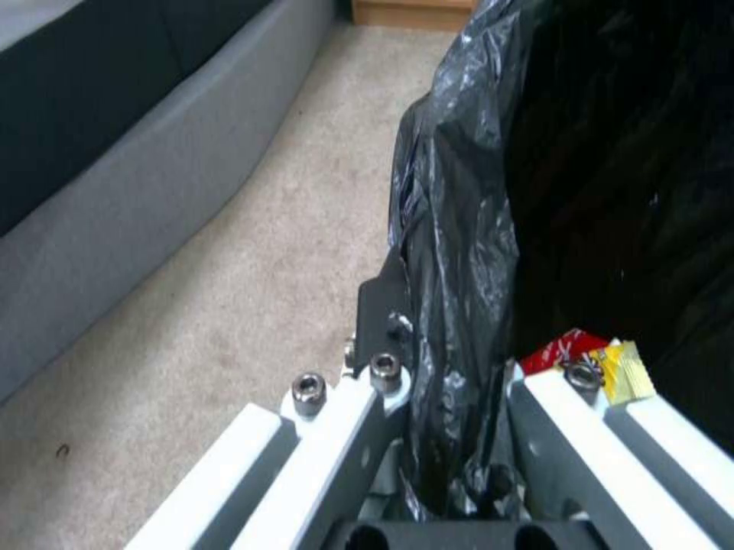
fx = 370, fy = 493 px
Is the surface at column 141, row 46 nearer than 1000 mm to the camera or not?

yes

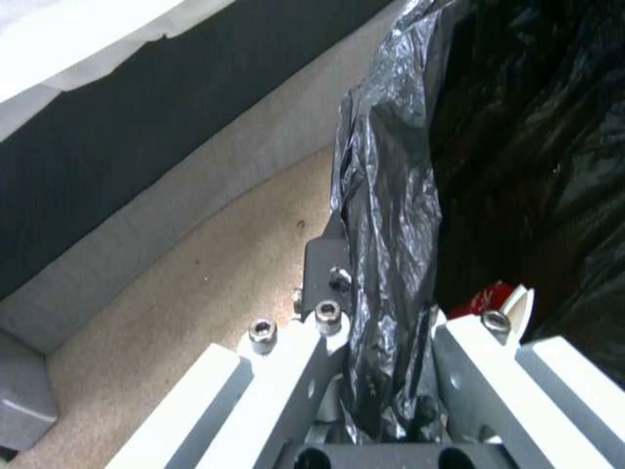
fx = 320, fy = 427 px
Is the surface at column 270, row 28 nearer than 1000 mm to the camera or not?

yes

